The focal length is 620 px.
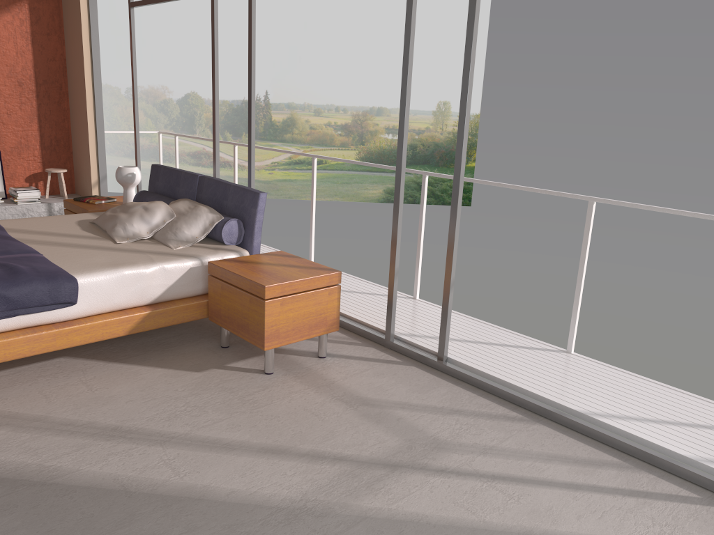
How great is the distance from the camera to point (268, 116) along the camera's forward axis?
2362 cm

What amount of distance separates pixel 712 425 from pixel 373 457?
176cm

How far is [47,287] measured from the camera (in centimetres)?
329

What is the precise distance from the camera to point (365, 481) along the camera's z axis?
2652 millimetres

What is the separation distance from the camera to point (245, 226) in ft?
14.2

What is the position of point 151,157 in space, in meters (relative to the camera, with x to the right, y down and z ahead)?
(-7.91, -4.23, 23.81)

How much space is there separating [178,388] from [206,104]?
71.0ft

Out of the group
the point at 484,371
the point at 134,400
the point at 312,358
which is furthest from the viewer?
the point at 312,358

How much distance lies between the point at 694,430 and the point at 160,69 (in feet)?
76.5

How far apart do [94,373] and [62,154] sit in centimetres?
500

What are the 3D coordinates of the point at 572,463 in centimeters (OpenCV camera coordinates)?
(100, 91, 287)

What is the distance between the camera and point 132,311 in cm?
367

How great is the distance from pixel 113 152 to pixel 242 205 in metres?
21.5

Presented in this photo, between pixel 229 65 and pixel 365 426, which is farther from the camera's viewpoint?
pixel 229 65

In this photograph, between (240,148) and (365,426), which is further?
(240,148)

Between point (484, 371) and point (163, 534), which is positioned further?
point (484, 371)

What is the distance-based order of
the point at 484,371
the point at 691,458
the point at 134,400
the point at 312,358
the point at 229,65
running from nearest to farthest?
the point at 691,458 → the point at 134,400 → the point at 484,371 → the point at 312,358 → the point at 229,65

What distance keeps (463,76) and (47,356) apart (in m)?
2.93

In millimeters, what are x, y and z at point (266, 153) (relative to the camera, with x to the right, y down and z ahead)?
(-3529, -4422, 23983)

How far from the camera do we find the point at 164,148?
2374 cm

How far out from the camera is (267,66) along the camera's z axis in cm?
2314

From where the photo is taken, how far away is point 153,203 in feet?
14.7

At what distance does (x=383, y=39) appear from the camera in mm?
23097
